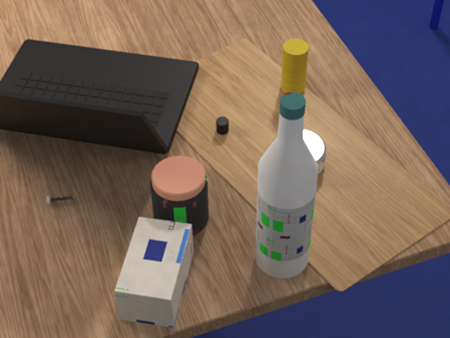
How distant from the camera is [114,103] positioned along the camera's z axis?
138.6 cm

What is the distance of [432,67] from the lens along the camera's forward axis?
8.149 ft

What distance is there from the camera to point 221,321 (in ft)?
3.704

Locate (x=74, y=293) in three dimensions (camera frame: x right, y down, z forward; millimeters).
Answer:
(-208, 173, 1149)

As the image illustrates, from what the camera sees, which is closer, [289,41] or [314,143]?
[314,143]

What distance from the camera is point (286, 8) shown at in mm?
1585

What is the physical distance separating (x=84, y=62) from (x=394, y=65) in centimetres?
128.2

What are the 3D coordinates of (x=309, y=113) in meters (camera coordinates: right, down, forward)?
(0.140, -0.092, 1.385)

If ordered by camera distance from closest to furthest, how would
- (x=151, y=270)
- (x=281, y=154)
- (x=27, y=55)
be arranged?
(x=281, y=154), (x=151, y=270), (x=27, y=55)

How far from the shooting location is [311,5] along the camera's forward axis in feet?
5.214

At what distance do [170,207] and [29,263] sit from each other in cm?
22.0

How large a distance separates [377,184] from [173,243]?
35.0cm

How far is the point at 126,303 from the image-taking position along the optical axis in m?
1.086

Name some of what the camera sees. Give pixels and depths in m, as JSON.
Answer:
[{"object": "cylinder", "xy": [294, 65], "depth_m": 1.370}, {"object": "jar", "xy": [180, 192], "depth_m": 1.142}]

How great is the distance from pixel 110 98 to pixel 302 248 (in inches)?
18.18

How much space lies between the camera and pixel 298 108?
957mm

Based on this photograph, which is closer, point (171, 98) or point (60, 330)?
point (60, 330)

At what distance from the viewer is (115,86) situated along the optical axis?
1416mm
